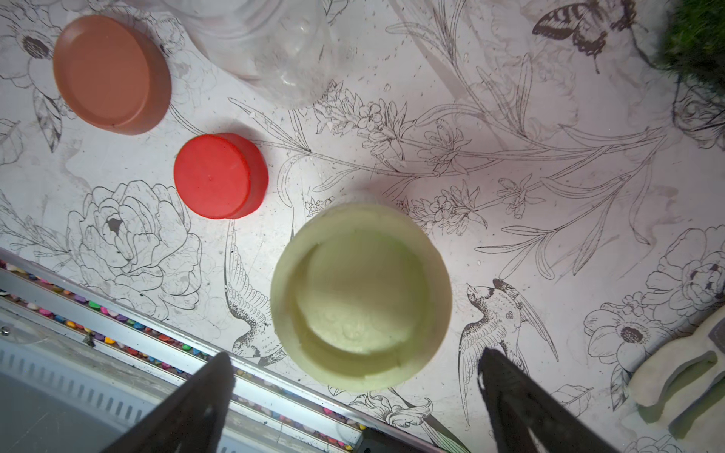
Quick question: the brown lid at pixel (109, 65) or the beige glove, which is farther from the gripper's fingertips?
the beige glove
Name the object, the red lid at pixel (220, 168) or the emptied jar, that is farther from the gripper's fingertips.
the red lid
